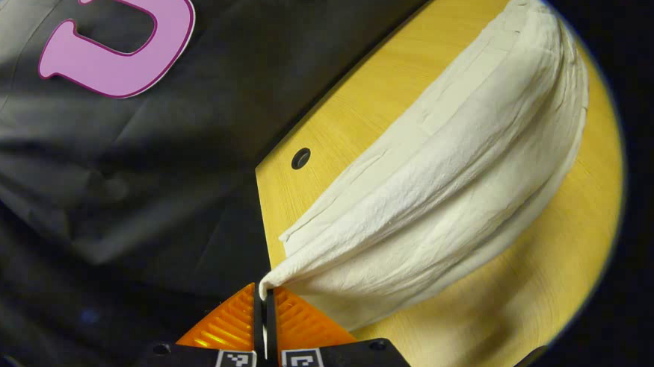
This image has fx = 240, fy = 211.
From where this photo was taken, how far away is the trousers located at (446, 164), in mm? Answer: ~138 mm
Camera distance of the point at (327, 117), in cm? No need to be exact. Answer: ~50 cm
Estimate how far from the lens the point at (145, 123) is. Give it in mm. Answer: ~358 mm
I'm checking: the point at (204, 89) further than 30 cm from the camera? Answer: yes
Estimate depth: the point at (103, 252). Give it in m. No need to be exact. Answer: ~0.39 m
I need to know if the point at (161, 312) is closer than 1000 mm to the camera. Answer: yes
